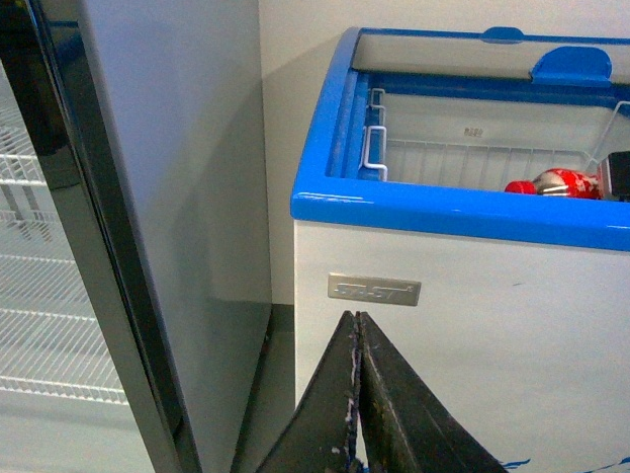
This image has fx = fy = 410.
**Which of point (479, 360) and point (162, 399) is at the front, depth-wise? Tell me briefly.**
I'd say point (479, 360).

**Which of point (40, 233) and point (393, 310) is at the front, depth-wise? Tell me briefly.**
I'd say point (393, 310).

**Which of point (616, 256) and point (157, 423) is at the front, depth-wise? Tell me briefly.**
I'd say point (616, 256).

